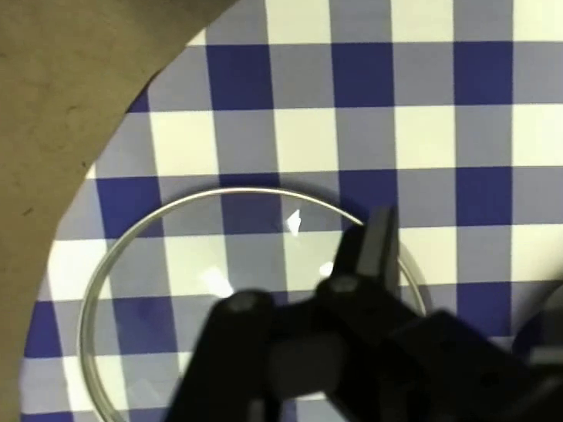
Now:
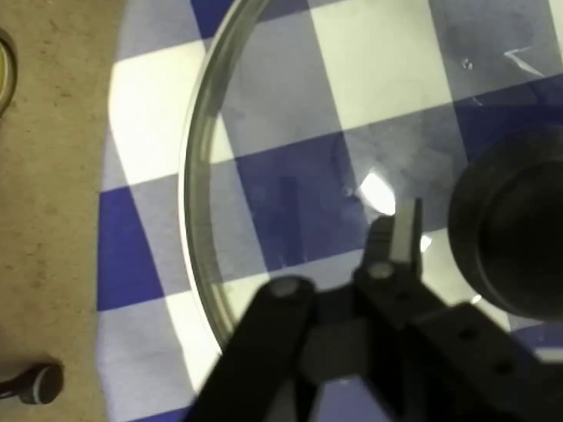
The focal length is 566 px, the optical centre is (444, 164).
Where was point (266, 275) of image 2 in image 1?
[119, 355]
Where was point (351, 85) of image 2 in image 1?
[180, 275]
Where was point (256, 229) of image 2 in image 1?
[117, 332]
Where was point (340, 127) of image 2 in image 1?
[170, 293]
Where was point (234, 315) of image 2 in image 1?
[97, 371]
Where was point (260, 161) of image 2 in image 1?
[125, 301]
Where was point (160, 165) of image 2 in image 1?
[71, 293]
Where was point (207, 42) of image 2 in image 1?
[108, 241]
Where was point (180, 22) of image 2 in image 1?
[95, 229]
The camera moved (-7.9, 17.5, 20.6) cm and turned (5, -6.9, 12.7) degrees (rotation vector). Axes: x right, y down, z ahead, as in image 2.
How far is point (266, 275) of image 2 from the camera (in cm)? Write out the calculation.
Match in image 1: (119, 355)
Lens distortion: small
With the camera's turn undone = (119, 355) rotated by (-5, 6.9, -12.7) degrees = (247, 458)
Shift in y = 458 - 275 = 183 px
Pixels from centre = 458 - 164 = 294 px
Depth = (focal length · move down - pixels from centre · move ahead) / shift = (566 · 17.5 - 294 · 20.6) / 183 = (9905 - 6056.4) / 183 = 3848.6 / 183 = 21.0 cm
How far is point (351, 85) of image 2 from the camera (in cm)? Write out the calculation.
Match in image 1: (180, 275)
Lens distortion: small
With the camera's turn undone = (180, 275) rotated by (-5, 6.9, -12.7) degrees = (288, 368)
Shift in y = 368 - 85 = 283 px
Pixels from centre = 368 - 164 = 204 px
Depth = (focal length · move down - pixels from centre · move ahead) / shift = (566 · 17.5 - 204 · 20.6) / 283 = (9905 - 4202.4) / 283 = 5702.6 / 283 = 20.2 cm
